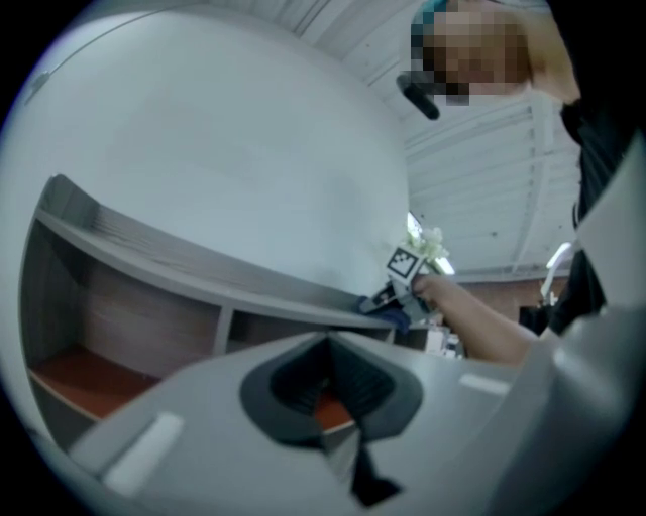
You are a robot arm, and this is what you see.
nearer the camera, the spot at [449, 318] or the spot at [323, 307]: the spot at [449, 318]
camera-to-spot at [319, 151] distance: 39.9 cm
range delta the spot at [422, 132] minus the spot at [280, 332]: 76.3 cm
the spot at [224, 173] range from camera: 25.2 cm
